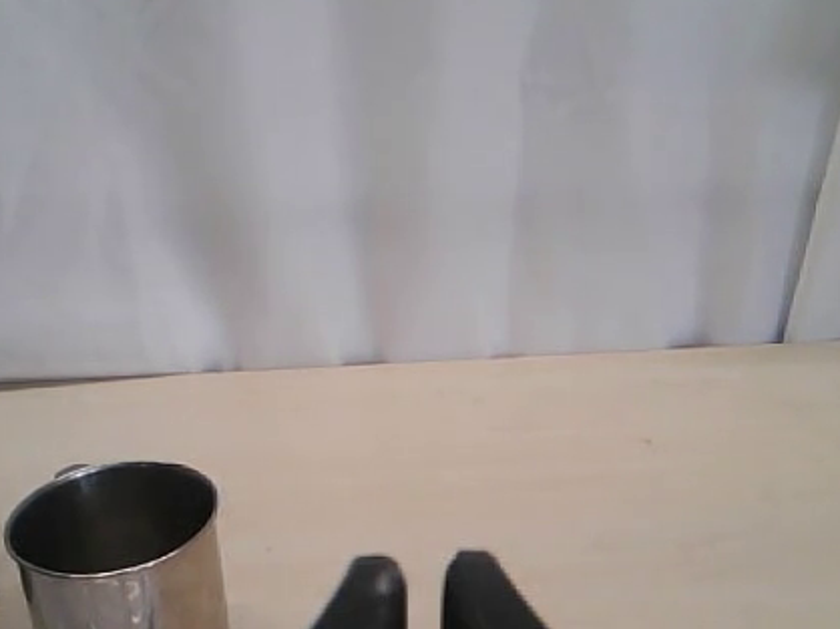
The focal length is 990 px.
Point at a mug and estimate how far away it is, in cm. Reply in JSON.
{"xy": [113, 545], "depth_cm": 44.1}
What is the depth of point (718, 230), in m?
0.702
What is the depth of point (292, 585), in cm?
48.9
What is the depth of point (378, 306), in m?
0.709
